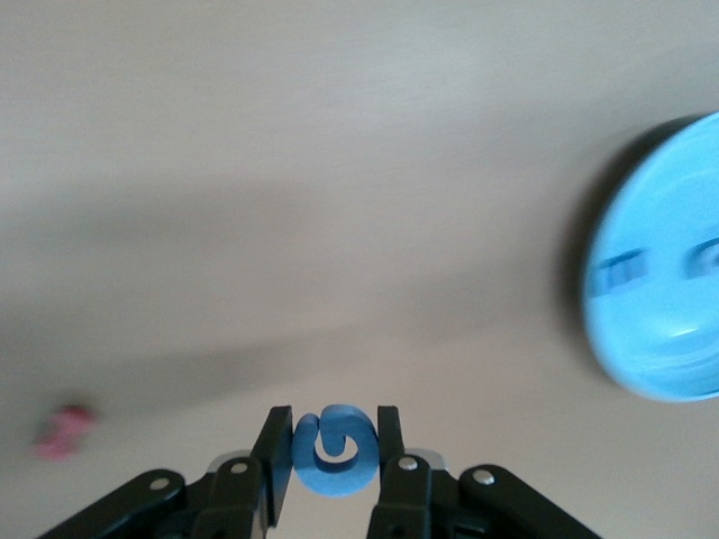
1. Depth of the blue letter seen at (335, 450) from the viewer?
I'd say 15.3cm.
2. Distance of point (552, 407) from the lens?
31.3cm or so.
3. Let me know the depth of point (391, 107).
Estimated at 23.8cm.
